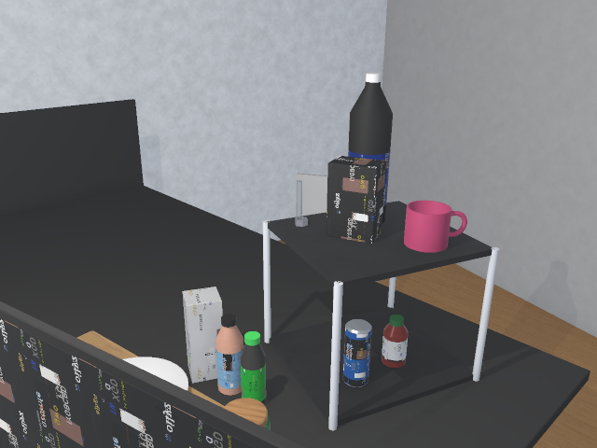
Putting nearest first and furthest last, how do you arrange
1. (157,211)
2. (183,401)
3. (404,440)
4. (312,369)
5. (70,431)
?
1. (183,401)
2. (70,431)
3. (404,440)
4. (312,369)
5. (157,211)

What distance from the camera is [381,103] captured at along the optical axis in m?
1.09

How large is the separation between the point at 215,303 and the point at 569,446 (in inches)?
67.72

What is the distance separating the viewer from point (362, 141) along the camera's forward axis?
1.10 meters

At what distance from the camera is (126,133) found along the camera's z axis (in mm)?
2349

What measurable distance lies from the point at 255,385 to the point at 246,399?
164 mm

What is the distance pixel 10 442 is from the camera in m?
0.49

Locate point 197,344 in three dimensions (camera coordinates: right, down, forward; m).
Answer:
(-0.207, 0.247, 1.115)

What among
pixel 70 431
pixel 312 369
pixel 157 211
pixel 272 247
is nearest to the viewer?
pixel 70 431

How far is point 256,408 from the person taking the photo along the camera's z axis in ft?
2.85

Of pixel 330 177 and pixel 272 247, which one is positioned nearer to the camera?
pixel 330 177

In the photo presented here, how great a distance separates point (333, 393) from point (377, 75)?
2.022 ft

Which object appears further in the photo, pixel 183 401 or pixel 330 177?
pixel 330 177

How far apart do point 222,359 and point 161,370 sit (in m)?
0.17

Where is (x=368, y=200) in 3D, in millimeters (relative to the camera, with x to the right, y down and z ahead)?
(135, -46, 1046)

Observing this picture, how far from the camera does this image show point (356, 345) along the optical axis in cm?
107.6

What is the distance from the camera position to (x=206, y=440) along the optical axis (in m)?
0.32

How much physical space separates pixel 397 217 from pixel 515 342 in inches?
16.78

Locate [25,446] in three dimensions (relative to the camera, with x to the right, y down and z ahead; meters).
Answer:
(-0.236, 0.192, 0.471)

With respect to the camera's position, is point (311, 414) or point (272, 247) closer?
point (311, 414)

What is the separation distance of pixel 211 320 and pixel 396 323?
0.39 meters

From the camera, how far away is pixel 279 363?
1211 mm

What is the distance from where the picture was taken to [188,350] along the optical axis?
113.6 centimetres
